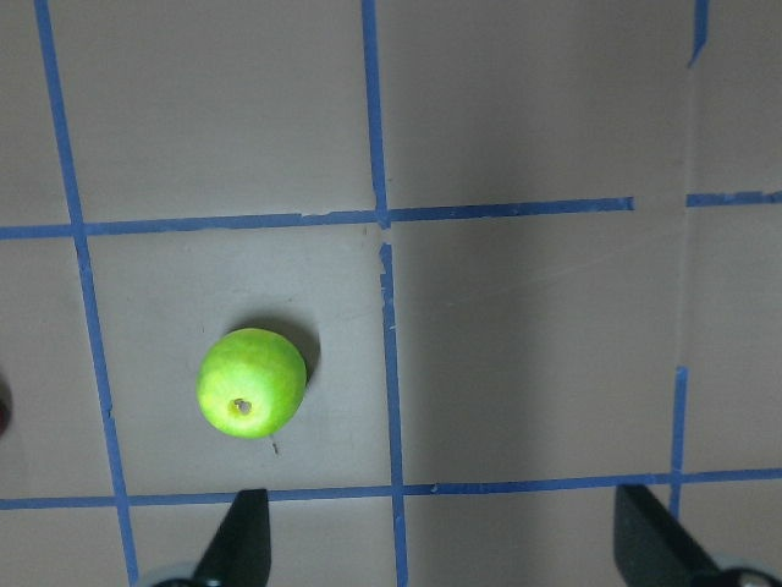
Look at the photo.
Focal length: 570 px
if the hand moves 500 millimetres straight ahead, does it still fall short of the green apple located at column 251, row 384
No
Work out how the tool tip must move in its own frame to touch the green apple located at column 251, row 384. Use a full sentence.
The gripper should go 11.5 centimetres to the left, 3.2 centimetres down and 23.6 centimetres forward.
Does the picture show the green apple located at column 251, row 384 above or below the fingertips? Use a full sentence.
The green apple located at column 251, row 384 appears above the fingertips in the picture.
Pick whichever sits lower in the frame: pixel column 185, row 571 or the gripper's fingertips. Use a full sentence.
In the frame, pixel column 185, row 571 appears lower than the gripper's fingertips.
